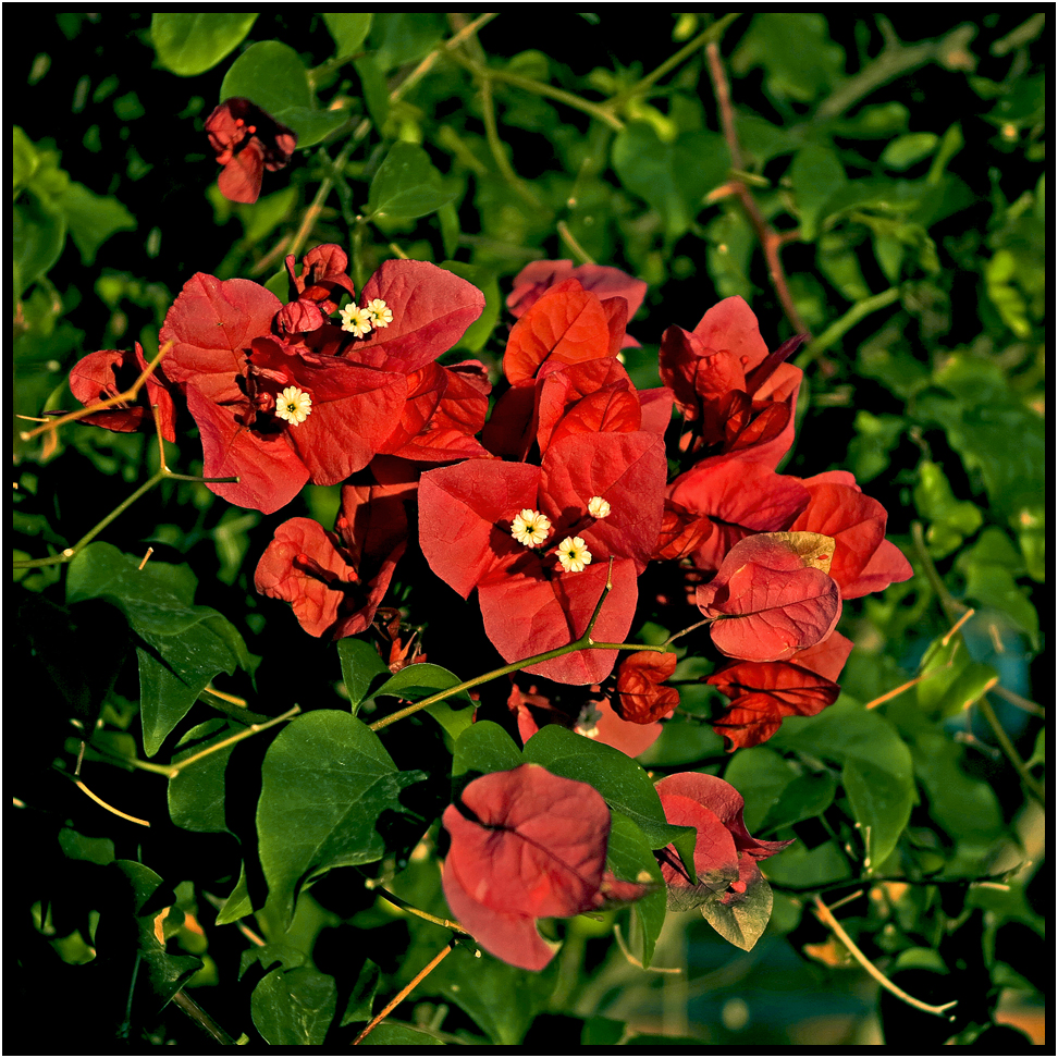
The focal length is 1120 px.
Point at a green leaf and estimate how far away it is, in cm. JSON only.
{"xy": [322, 801], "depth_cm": 24.7}
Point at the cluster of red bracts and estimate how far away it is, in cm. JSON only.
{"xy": [521, 474], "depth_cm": 27.2}
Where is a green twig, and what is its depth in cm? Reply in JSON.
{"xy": [520, 665], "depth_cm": 25.6}
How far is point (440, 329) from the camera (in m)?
0.275
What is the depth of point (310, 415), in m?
0.276
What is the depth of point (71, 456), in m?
0.356
